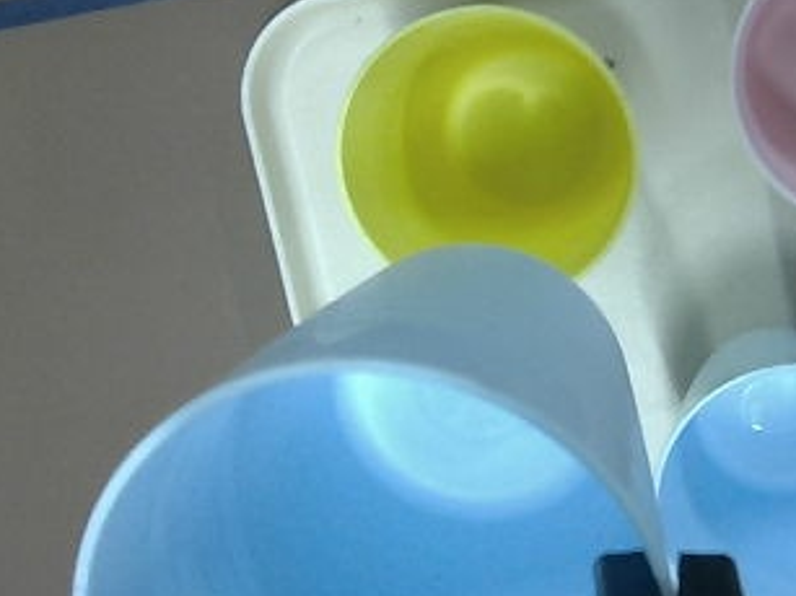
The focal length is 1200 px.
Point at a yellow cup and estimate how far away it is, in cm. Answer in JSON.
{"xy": [488, 128], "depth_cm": 34.7}
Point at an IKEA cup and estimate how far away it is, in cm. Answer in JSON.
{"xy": [343, 553], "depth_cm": 21.0}
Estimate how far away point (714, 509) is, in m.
0.340
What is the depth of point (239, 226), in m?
0.383
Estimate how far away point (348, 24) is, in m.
0.368
